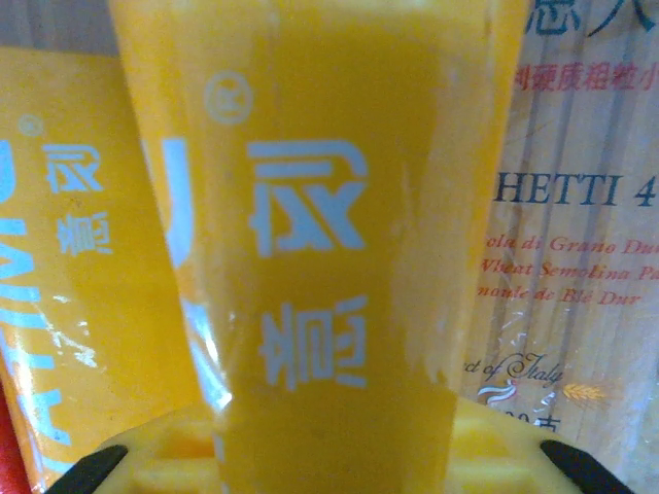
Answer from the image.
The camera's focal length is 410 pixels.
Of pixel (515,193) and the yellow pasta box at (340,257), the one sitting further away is pixel (515,193).
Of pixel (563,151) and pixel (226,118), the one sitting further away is pixel (563,151).
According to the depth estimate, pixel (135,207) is 3.1 inches from the camera.
